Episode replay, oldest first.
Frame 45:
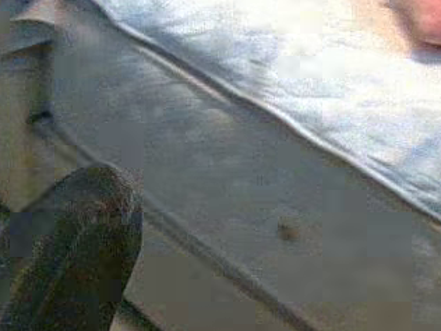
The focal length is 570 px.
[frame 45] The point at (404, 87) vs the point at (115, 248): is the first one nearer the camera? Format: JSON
{"answer": false}

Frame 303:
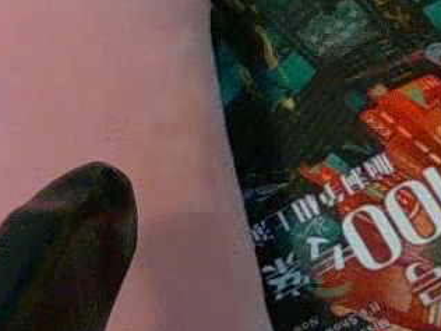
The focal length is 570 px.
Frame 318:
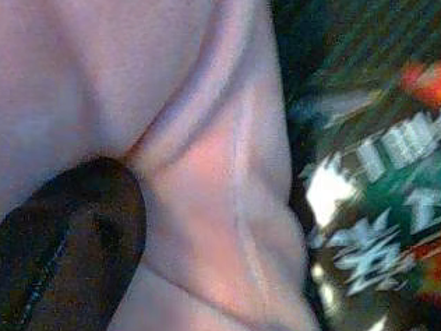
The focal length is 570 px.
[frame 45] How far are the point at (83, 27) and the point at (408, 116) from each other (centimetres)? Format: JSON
{"answer_cm": 49}

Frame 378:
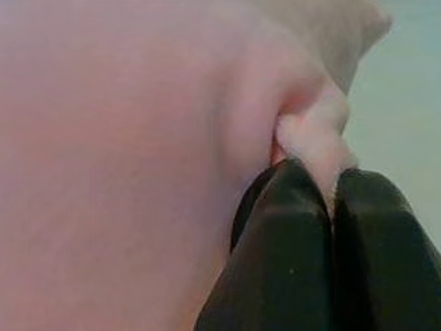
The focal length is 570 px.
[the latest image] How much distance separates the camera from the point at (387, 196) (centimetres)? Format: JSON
{"answer_cm": 8}

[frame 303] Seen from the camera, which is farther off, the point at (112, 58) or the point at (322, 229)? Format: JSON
{"answer": "point at (322, 229)"}

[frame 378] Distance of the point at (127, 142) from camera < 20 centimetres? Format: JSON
{"answer": true}

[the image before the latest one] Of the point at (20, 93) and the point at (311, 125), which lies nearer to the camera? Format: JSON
{"answer": "point at (20, 93)"}

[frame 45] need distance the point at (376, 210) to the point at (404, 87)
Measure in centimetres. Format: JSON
{"answer_cm": 14}

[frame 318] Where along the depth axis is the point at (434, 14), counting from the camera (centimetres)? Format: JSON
{"answer_cm": 12}

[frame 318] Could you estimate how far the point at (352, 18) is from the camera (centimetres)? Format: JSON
{"answer_cm": 13}

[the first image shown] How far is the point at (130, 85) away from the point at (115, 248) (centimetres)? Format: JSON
{"answer_cm": 73}

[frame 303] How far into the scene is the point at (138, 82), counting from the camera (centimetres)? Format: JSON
{"answer_cm": 15}

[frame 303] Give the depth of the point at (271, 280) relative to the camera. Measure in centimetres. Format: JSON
{"answer_cm": 21}

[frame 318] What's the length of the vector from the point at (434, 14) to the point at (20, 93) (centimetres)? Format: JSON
{"answer_cm": 9}

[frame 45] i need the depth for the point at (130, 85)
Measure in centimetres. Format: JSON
{"answer_cm": 80}

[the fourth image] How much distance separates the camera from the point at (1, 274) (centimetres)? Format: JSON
{"answer_cm": 9}

